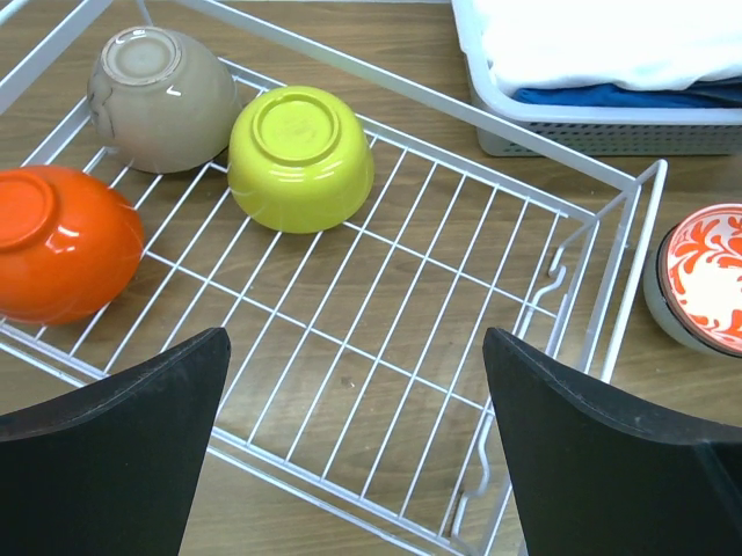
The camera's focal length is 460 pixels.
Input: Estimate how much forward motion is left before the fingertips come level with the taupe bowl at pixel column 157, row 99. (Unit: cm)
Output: 21.2
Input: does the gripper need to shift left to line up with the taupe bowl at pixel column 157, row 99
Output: yes
